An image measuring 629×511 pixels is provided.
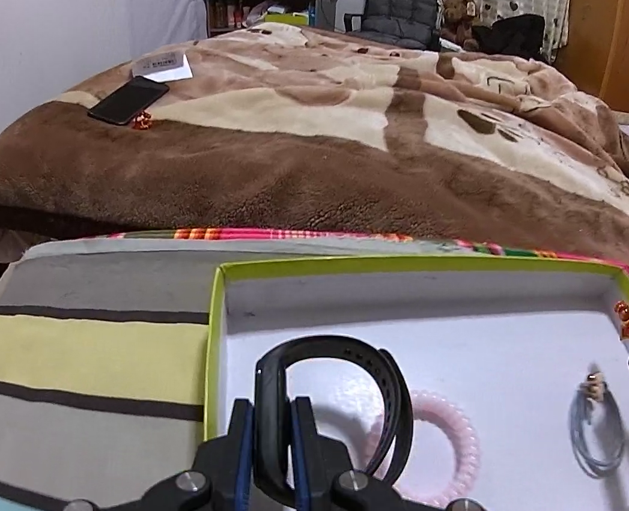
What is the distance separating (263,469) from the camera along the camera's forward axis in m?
0.094

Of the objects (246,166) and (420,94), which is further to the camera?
(420,94)

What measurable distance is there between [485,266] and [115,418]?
198mm

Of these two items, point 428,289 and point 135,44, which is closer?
point 428,289

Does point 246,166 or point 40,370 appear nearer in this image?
point 40,370

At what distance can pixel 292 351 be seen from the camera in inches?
4.99

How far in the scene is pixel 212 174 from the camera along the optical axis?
0.397 meters

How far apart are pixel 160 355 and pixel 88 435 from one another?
5.2 centimetres

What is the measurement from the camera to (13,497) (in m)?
0.090

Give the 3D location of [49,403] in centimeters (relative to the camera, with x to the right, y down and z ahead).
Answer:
(-12.2, 6.5, 12.8)

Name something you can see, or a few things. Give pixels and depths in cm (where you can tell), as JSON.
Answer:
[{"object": "phone", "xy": [128, 102], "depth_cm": 53.8}, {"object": "striped cloth", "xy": [82, 357], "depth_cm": 15.0}, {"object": "brown blanket", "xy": [334, 154], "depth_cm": 43.8}, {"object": "pink coil hair tie", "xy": [455, 460]}, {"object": "small charm", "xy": [596, 430]}, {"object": "black wristband", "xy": [337, 375], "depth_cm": 15.9}]

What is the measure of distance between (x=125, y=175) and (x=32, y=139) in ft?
0.685

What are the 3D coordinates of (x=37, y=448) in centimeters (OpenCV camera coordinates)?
(-12.0, 8.0, 11.0)

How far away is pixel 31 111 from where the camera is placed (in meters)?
0.474

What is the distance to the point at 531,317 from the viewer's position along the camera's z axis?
19.8 cm

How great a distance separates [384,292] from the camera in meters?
0.183

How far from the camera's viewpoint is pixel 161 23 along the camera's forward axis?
1.573 meters

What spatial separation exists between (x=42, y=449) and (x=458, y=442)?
18.1 centimetres
